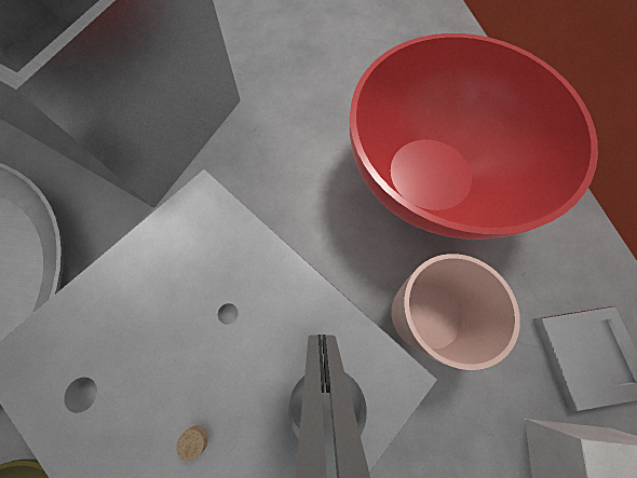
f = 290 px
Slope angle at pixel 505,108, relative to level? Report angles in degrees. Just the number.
58
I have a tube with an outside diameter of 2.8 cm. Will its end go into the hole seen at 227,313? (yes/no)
no
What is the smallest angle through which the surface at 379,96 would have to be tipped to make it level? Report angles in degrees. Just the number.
64
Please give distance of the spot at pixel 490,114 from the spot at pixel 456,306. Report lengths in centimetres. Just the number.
18.2
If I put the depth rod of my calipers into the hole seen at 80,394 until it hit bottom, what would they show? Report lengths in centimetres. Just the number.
1.1
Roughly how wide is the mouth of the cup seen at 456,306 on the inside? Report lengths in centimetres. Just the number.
6.8
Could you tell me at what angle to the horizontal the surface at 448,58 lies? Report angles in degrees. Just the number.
75
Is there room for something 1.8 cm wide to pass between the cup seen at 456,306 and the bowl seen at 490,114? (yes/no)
no
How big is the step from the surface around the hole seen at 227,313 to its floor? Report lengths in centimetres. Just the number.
0.9
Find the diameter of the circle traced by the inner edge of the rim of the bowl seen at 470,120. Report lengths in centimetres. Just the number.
17.0
